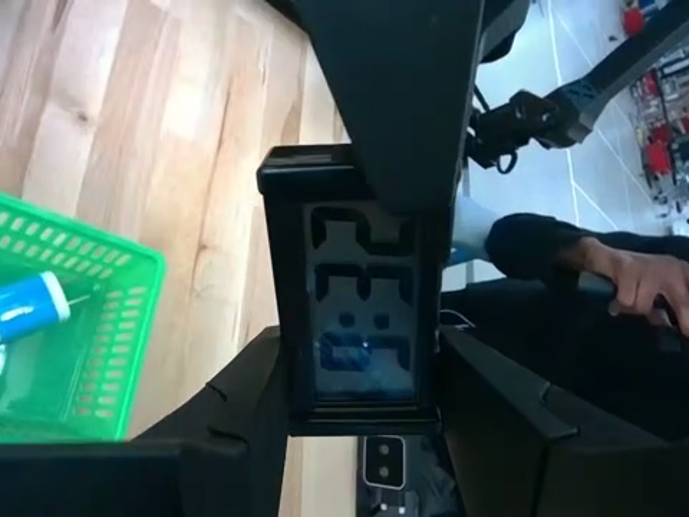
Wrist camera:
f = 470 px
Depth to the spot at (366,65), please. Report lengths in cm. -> Somewhere near 6.8 centimeters.
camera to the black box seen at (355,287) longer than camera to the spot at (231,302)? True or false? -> false
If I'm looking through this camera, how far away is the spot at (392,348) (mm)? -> Depth: 95 millimeters.
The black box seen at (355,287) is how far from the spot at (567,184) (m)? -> About 3.405 meters apart.
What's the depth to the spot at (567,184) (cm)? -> 312.2 centimeters or so.
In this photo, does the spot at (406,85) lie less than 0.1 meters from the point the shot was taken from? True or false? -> true
